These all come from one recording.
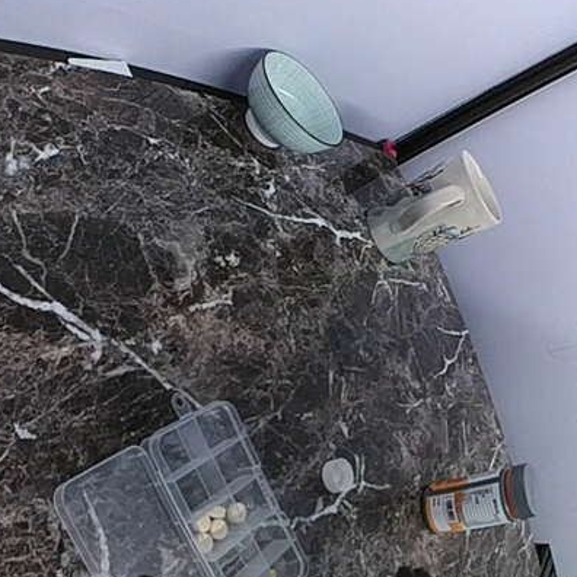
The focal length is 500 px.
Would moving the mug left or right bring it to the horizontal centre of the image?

left

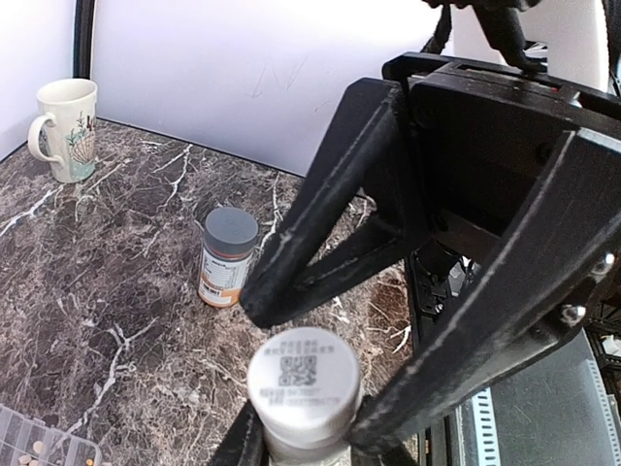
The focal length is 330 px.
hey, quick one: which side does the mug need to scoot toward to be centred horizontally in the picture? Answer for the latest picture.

right

